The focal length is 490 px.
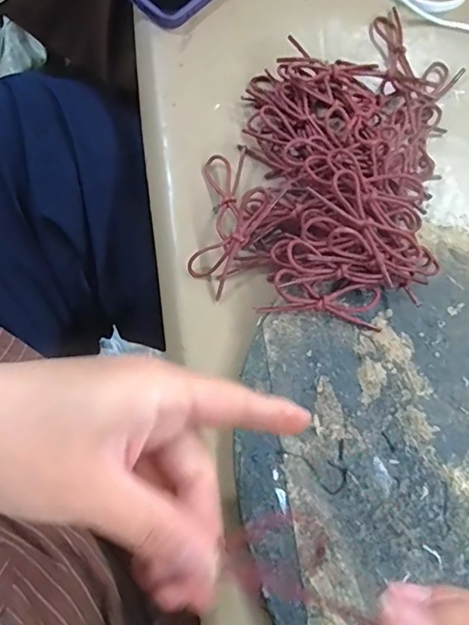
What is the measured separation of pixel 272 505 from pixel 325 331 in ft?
0.372

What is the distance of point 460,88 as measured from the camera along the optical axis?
392 millimetres

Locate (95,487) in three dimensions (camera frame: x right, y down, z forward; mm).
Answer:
(-47, 59, 162)

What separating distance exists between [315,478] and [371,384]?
0.070 meters

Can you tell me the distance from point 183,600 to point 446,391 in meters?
0.222

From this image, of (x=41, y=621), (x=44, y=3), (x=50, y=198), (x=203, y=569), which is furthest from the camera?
(x=44, y=3)

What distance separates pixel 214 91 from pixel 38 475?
0.308m

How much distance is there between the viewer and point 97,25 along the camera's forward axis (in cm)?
58.5

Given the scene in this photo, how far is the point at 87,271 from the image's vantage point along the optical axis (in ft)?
1.273

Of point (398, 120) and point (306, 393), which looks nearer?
point (306, 393)

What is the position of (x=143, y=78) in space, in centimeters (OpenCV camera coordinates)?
(-7.5, -18.9, 38.5)

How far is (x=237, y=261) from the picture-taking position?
336 mm

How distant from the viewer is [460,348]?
1.103 feet

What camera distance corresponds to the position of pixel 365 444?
0.314m

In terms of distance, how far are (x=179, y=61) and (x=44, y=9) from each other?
1.069ft

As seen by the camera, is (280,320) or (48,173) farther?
(48,173)

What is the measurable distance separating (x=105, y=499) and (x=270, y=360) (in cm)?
17.0

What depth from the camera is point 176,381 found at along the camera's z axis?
0.177 metres

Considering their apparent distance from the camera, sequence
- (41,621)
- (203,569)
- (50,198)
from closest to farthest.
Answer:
1. (203,569)
2. (41,621)
3. (50,198)

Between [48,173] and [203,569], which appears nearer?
[203,569]

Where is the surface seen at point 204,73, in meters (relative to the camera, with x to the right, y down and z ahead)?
(-0.024, -0.182, 0.367)

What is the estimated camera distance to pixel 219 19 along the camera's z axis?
1.236 feet

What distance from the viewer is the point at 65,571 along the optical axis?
1.076 feet
